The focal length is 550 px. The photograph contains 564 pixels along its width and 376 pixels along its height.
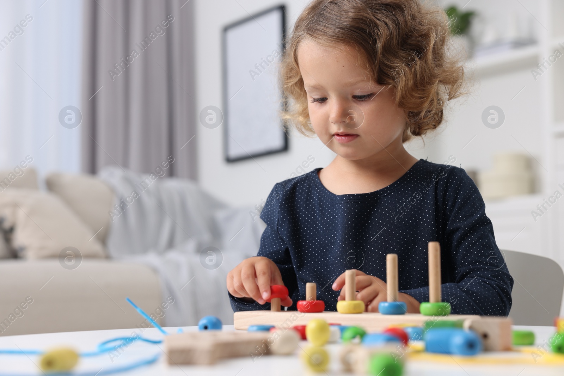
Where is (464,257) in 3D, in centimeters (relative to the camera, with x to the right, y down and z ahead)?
(26, 10, 78)

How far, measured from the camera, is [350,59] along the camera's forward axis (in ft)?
2.69

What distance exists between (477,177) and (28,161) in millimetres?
2341

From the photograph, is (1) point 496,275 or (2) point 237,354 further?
(1) point 496,275

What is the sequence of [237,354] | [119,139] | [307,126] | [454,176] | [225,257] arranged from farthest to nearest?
[119,139], [225,257], [307,126], [454,176], [237,354]

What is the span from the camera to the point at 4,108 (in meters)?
2.84

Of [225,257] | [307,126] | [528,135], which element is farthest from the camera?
[528,135]

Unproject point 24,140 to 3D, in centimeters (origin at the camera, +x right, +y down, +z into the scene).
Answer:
(-137, -25, 291)

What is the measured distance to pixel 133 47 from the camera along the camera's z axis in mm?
3270

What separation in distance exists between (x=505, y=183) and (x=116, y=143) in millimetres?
2117

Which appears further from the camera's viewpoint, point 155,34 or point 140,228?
point 155,34

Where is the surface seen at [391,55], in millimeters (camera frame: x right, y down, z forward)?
(174, -211, 871)

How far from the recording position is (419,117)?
0.94m

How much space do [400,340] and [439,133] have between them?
3.09 ft

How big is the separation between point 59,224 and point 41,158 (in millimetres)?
1047

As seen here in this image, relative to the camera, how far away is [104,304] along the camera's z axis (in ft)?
5.89

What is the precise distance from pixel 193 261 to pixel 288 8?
1.67 m

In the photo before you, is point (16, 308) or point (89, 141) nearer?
point (16, 308)

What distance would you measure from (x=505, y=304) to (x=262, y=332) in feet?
1.31

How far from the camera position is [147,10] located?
3363 millimetres

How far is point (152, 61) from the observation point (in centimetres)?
336

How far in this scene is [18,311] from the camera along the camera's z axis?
1623mm

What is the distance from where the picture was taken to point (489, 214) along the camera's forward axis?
2.60 m
